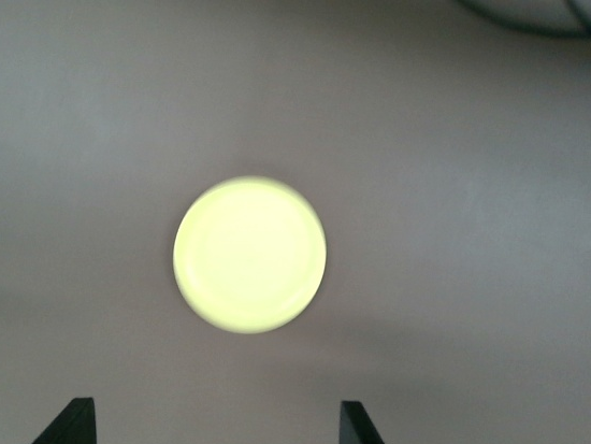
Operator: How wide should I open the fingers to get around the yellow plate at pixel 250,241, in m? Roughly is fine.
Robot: My estimate is 0.19 m.
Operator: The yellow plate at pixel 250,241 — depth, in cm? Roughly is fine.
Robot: About 52 cm from the camera.
